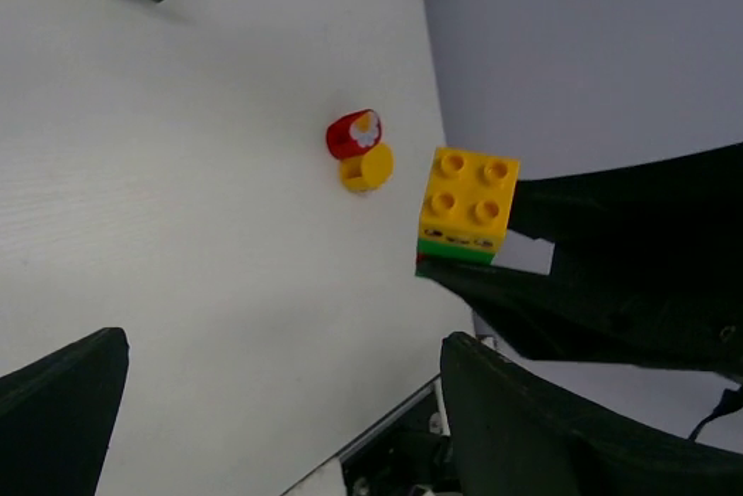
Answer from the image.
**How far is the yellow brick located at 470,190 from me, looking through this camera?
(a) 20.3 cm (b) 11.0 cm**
(a)

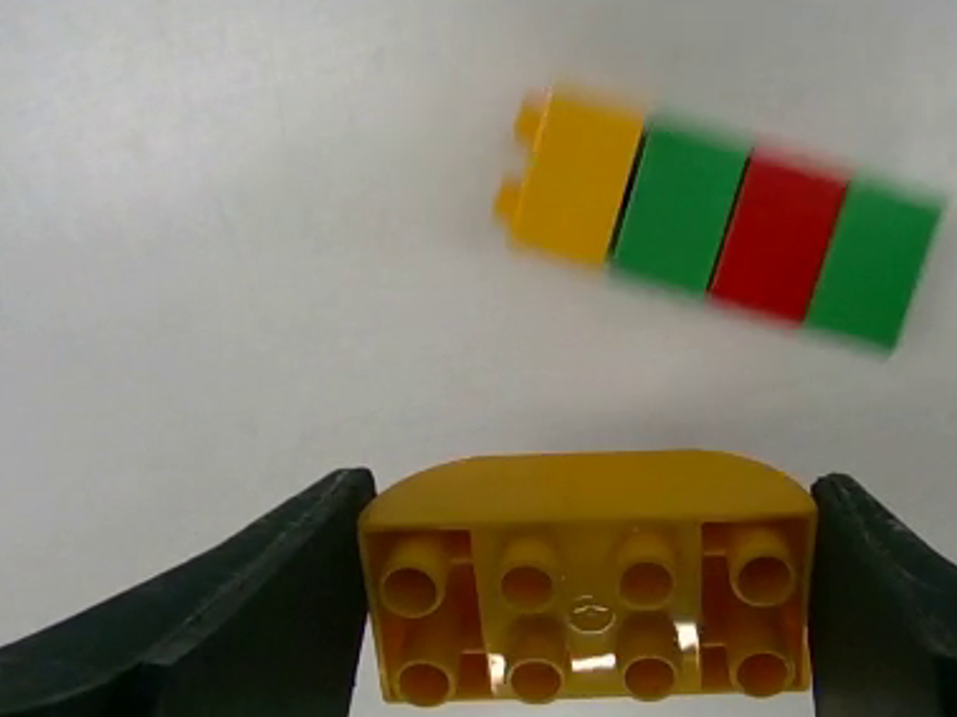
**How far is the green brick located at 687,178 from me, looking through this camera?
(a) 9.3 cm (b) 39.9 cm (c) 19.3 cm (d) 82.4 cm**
(c)

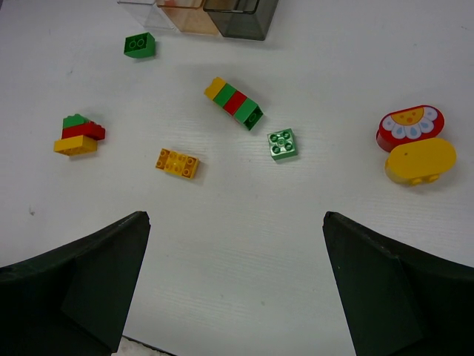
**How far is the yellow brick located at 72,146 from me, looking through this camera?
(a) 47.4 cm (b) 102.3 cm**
(a)

